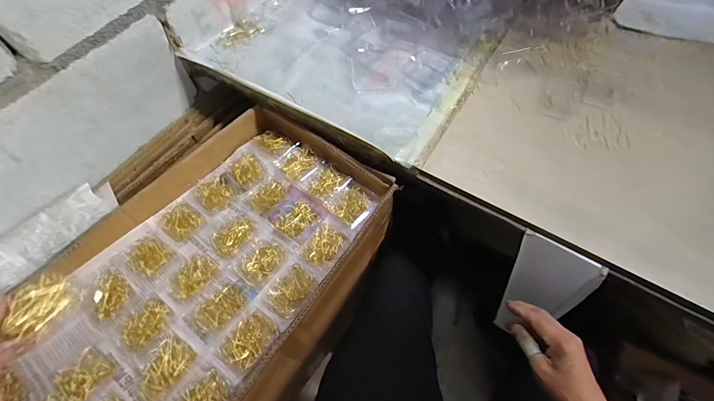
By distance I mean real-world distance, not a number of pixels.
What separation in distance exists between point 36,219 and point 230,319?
1.139 ft

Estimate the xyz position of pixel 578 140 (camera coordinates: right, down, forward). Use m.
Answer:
(0.384, -0.105, 0.563)

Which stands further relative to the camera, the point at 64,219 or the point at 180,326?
the point at 64,219

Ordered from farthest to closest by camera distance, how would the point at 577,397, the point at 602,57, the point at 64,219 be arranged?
1. the point at 602,57
2. the point at 64,219
3. the point at 577,397

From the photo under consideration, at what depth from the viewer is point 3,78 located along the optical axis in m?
0.441

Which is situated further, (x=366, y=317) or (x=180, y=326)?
(x=366, y=317)

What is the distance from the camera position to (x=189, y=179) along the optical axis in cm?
58.0

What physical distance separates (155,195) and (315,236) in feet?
0.884

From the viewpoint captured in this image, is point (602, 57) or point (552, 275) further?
point (602, 57)

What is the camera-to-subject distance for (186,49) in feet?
2.077

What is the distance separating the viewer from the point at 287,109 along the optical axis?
60.0 cm

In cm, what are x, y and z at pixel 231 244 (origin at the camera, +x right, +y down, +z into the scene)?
(-19.3, 6.9, 52.2)

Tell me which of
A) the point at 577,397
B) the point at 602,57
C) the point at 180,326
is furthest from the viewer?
the point at 602,57

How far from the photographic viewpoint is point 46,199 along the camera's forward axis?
0.558 meters

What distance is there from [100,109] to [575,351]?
774 millimetres

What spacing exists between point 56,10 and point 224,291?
0.439 meters

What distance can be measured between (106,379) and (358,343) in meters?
0.372

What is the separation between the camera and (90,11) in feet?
1.599

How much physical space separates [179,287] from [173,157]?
28.8 cm

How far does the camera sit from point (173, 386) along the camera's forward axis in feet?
1.376

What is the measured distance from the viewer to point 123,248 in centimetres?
52.0

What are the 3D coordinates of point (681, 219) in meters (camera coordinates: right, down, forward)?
(0.484, 0.028, 0.481)

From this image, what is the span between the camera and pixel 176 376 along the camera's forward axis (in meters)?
0.419
